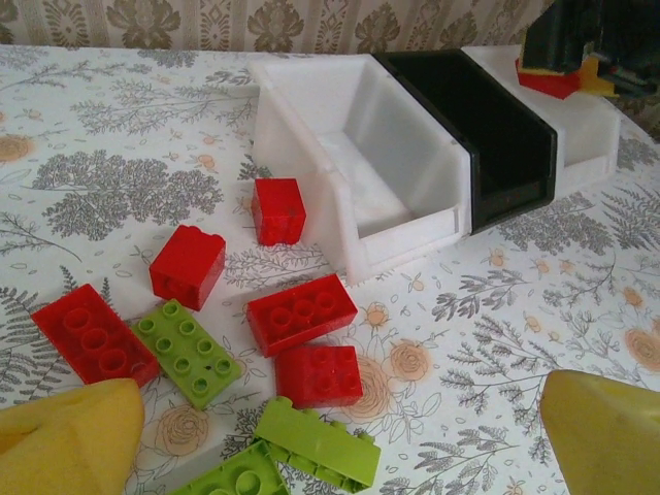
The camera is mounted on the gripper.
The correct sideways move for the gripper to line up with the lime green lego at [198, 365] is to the left.
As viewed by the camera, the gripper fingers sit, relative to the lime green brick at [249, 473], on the right.
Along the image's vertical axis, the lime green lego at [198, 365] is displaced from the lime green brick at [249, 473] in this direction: up.
